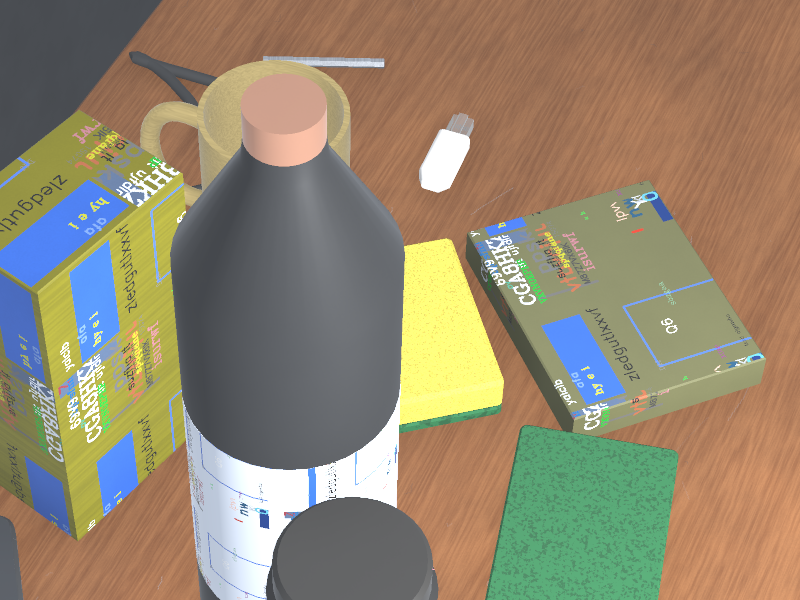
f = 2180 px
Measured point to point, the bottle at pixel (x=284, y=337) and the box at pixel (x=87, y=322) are 6.2in apart.
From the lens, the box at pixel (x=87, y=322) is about 36.0in away.
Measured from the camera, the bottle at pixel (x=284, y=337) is 31.0in away.
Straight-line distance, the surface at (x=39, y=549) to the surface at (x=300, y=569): 8.6in.
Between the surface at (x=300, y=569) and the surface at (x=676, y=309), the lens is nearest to the surface at (x=300, y=569).
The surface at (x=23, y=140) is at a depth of 76.2in.
